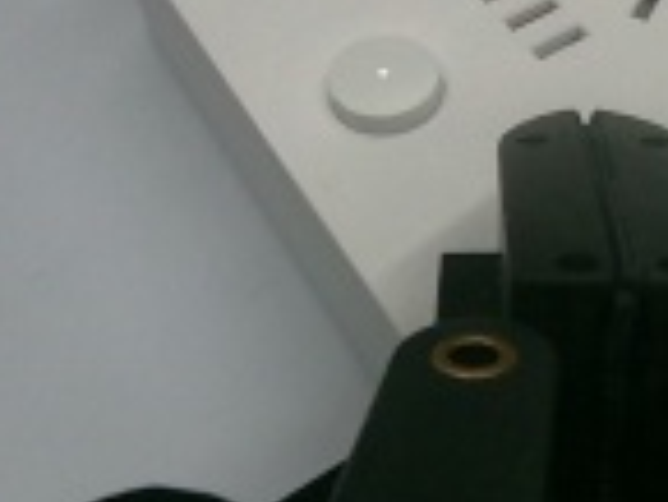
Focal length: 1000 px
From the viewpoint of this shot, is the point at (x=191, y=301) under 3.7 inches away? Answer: No.
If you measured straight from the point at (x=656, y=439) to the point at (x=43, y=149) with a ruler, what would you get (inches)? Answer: 5 inches.
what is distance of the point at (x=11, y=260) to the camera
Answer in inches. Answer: 7 inches.
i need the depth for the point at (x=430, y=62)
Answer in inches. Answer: 5 inches.
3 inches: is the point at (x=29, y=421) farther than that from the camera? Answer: Yes.
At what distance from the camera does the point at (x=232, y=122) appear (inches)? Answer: 6 inches.
